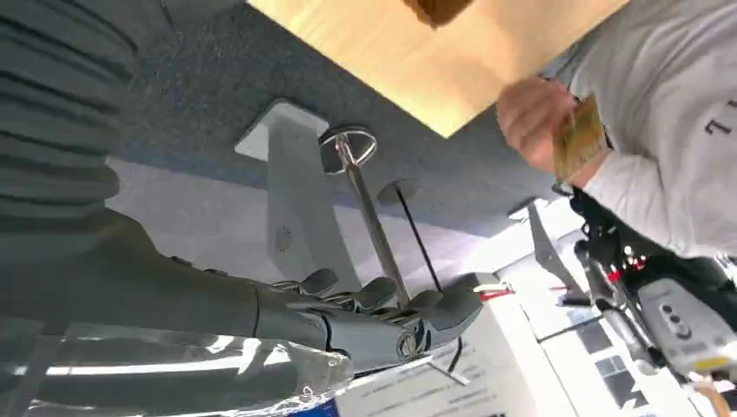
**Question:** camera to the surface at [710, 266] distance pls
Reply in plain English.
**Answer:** The estimated depth of the surface at [710, 266] from the camera is 138 cm.

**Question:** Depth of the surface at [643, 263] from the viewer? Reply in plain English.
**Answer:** The surface at [643, 263] lies at roughly 158 cm from the camera.

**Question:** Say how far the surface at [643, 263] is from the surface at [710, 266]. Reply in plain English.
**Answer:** The vector from the surface at [643, 263] to the surface at [710, 266] has a length of 22 cm.

